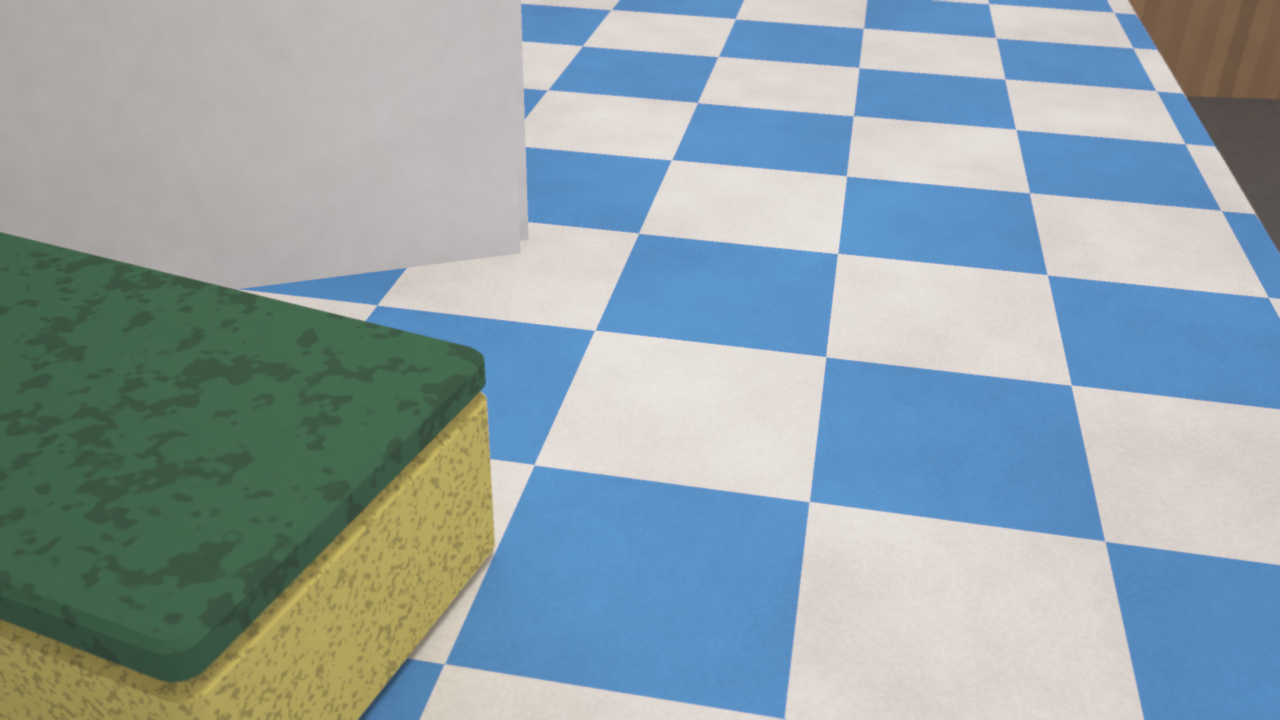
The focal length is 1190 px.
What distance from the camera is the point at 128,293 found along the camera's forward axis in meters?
0.182

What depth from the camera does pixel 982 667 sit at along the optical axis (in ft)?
0.557

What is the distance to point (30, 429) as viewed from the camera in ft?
0.495

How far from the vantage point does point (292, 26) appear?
0.777 ft

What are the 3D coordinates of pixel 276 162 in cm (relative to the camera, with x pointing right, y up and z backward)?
(-7.6, 4.1, -25.0)

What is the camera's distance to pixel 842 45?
424 millimetres

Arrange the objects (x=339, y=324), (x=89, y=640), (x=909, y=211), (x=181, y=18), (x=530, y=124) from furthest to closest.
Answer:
(x=530, y=124) → (x=909, y=211) → (x=181, y=18) → (x=339, y=324) → (x=89, y=640)

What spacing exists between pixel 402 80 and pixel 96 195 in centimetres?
6.6

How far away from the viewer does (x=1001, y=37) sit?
1.433 feet

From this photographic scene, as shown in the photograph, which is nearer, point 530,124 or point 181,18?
point 181,18

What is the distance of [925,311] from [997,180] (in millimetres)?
81

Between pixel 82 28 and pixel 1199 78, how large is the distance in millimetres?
3047

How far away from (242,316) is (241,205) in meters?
0.084

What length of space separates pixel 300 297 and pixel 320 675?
0.424ft

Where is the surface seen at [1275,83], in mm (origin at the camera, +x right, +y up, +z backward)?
(1518, 660, -2838)

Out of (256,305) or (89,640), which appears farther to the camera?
(256,305)

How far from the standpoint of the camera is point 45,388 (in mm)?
159

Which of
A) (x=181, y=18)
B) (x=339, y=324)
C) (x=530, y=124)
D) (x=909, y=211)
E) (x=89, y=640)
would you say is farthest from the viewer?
(x=530, y=124)

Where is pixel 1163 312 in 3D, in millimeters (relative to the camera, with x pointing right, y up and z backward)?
(115, 10, -260)

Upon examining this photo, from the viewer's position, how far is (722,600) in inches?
7.10

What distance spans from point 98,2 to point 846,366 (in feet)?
0.524

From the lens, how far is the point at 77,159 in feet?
0.776

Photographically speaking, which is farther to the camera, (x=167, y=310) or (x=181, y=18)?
(x=181, y=18)
